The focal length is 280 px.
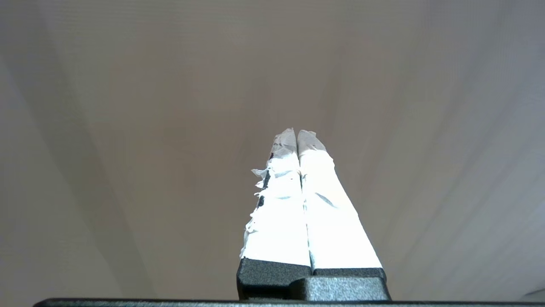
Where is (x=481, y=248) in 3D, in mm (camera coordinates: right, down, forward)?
(352, 154, 462)

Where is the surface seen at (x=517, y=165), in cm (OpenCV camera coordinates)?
(30.2, 1.1, 33.9)

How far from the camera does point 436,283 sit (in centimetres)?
52.3

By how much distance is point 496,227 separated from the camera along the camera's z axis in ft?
1.370

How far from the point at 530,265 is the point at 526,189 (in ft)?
1.163

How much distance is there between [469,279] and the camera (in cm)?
55.5

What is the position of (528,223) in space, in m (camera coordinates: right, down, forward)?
(0.405, 0.105, 0.435)

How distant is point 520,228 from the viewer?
1.446 feet

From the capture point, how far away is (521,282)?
2.155 feet

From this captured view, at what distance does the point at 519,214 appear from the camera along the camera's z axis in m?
0.408

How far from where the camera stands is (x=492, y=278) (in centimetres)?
58.6

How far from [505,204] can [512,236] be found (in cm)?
12.7

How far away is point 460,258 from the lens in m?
0.466

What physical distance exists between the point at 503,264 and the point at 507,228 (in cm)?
17.4

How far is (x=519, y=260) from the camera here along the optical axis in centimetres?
54.4
